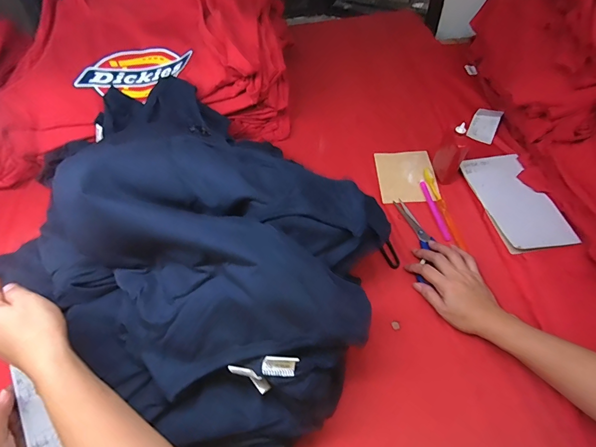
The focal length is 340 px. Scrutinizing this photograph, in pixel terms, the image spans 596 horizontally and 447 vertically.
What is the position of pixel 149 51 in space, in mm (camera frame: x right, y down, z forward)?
(-313, -363, 717)

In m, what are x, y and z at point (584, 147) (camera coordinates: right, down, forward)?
(0.479, -0.127, 0.567)

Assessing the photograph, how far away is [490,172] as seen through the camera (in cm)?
63.4

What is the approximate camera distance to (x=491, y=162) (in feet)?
2.114

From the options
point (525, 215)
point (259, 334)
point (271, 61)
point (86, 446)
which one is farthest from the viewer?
point (271, 61)

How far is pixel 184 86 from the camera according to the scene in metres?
0.625

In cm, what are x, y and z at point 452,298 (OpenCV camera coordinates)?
(21.7, 10.5, 47.7)

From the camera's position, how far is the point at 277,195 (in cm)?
42.1

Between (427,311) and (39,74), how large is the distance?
2.663 feet

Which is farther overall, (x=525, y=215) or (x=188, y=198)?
(x=525, y=215)

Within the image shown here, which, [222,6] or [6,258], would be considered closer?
[6,258]

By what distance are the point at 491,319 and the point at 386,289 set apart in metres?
0.145

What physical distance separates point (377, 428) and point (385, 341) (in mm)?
110

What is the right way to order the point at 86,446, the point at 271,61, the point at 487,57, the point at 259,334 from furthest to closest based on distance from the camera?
1. the point at 487,57
2. the point at 271,61
3. the point at 259,334
4. the point at 86,446

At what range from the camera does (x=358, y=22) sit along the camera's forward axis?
903mm

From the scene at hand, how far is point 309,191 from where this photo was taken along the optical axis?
17.61 inches

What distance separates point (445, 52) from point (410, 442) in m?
0.870

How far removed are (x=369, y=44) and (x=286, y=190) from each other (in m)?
0.649

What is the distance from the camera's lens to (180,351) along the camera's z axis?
367 mm

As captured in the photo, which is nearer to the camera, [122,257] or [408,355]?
[122,257]

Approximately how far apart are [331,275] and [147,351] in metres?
0.219

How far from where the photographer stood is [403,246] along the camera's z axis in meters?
0.571

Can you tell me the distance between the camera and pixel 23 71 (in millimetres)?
704
